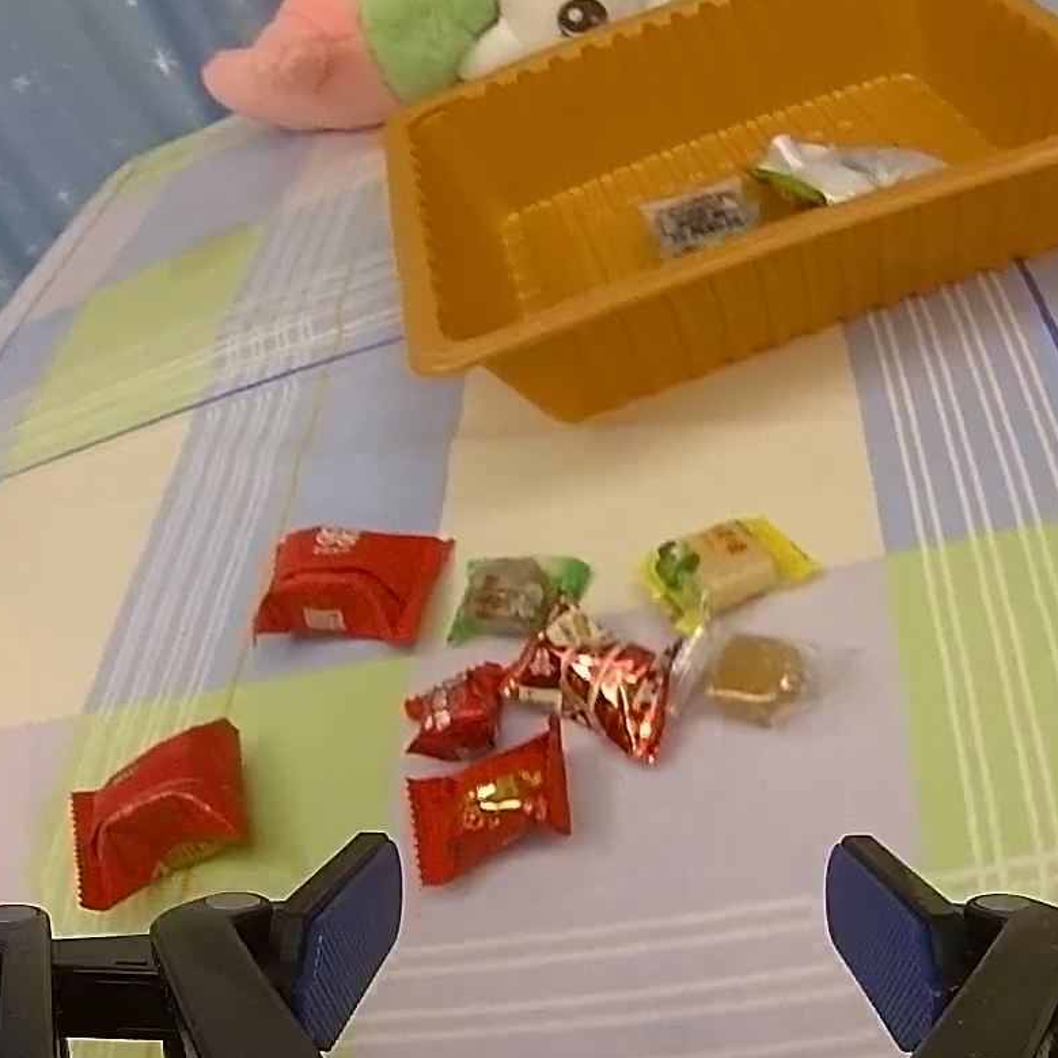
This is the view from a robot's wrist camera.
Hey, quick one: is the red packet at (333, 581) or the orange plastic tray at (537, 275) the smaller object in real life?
the red packet

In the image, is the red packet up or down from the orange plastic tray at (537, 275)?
down

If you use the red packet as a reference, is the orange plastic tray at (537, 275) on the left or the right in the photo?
right

